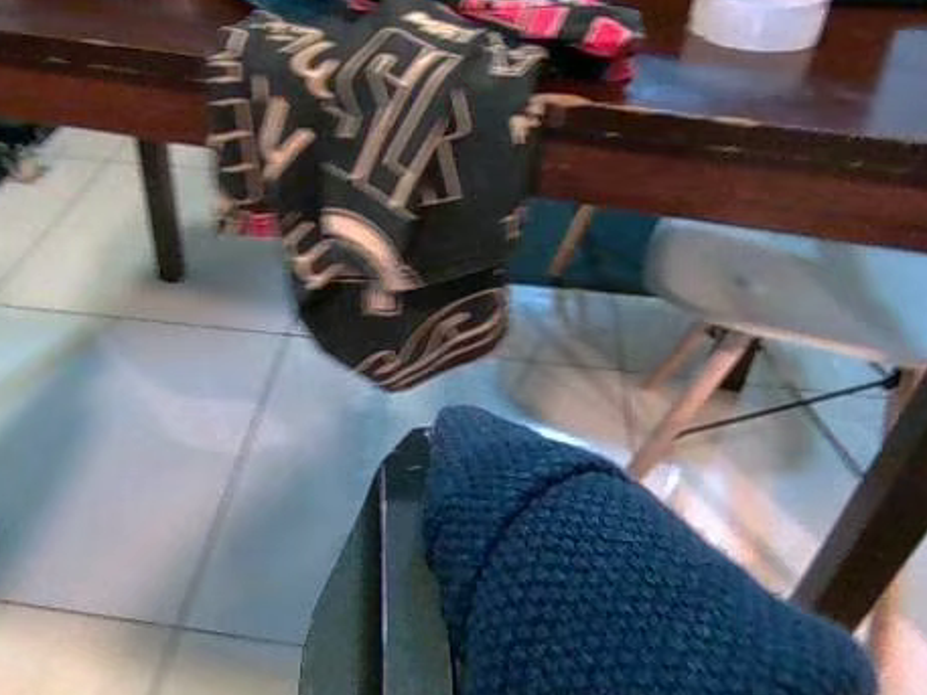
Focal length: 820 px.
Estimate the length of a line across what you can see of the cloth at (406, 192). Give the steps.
Real span ≈ 19.4 cm
Edges: (220, 174), (519, 203)
Span in pixels = √((519 − 220)² + (203 − 174)²) = 300 px
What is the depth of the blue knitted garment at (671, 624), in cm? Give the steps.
Real span ≈ 3.0 cm
Edges: (447, 624), (828, 624)
Span in pixels = 828 − 447 = 381 px
Distance = focal length × real span ÷ span in pixels = 820 × 3.0 ÷ 381 = 6.5 cm
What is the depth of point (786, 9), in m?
0.514
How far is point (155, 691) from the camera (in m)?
0.930
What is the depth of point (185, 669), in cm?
94.8
